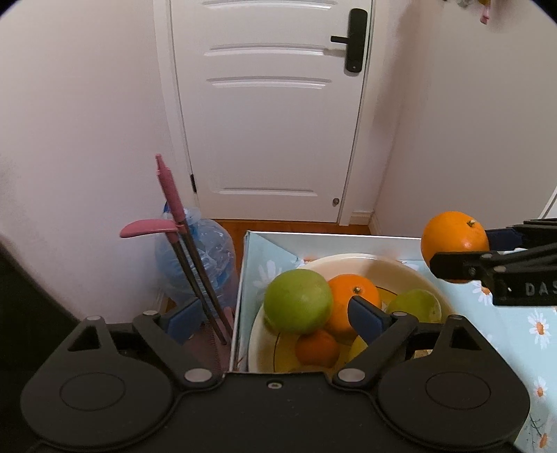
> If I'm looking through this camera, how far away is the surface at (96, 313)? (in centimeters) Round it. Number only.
58
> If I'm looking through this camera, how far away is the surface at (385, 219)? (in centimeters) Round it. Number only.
119
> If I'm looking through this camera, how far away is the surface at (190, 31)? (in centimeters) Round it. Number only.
70
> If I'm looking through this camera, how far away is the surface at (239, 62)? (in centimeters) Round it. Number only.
81
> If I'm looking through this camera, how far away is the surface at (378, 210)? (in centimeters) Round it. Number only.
127
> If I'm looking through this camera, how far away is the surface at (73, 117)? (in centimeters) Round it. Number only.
43
